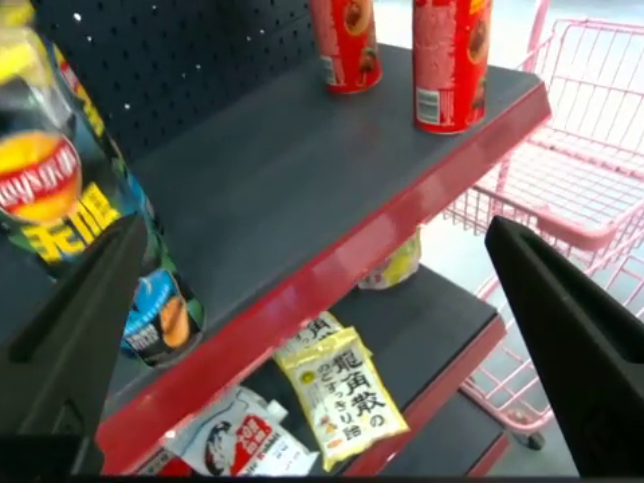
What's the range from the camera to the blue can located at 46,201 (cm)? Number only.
20.4
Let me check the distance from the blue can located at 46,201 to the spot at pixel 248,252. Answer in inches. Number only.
7.0
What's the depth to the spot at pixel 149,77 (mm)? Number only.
507
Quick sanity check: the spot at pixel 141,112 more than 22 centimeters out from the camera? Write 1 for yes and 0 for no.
1
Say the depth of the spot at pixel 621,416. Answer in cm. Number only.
8.1
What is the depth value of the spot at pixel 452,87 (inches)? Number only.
15.7
